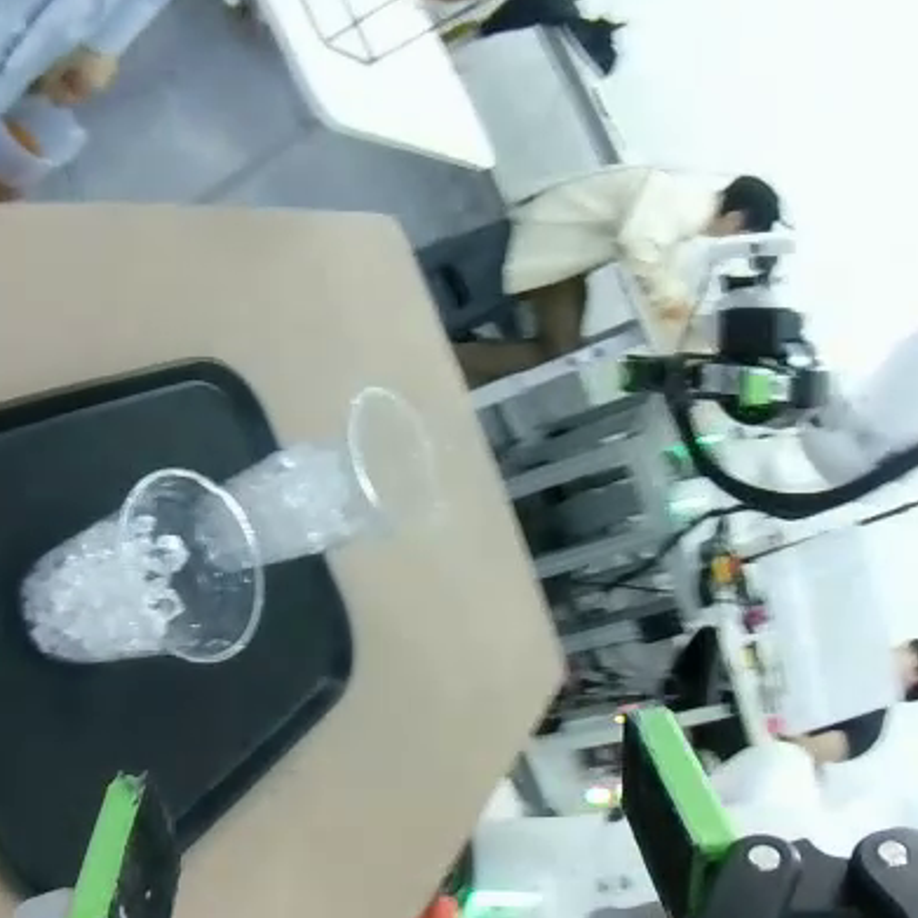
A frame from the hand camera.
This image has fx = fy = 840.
(1) In this gripper camera view, is the cup too wide to fit between fingers that open to 0.04 m? Reply YES or NO.
Solution: YES
(2) Which horizontal direction should the cup be moved so that it is in the centre of the image, not off to one side?
Solution: right
